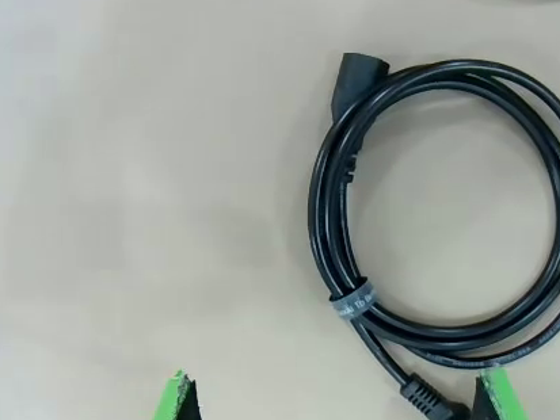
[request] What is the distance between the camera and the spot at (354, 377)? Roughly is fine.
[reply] 250 mm
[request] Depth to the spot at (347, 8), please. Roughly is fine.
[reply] 235 mm
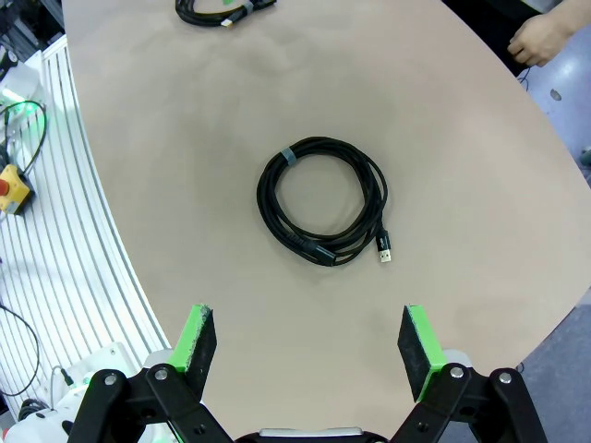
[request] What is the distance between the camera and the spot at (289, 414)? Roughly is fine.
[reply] 330 mm
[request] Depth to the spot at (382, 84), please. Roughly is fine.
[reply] 398 mm
